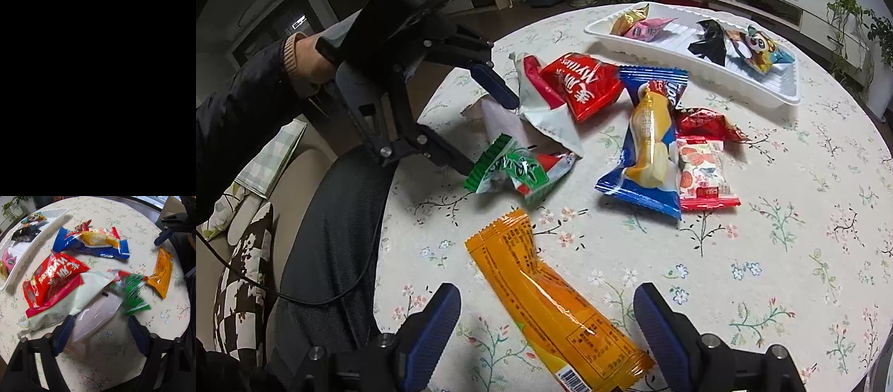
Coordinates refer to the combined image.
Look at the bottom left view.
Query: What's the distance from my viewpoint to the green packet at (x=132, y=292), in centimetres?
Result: 10.9
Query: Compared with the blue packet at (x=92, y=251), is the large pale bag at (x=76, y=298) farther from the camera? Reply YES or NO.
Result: NO
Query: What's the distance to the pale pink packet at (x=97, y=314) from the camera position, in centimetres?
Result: 10.9
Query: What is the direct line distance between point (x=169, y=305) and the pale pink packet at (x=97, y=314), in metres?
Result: 0.118
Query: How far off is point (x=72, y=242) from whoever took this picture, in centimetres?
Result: 11.9
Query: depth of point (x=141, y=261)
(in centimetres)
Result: 13.7
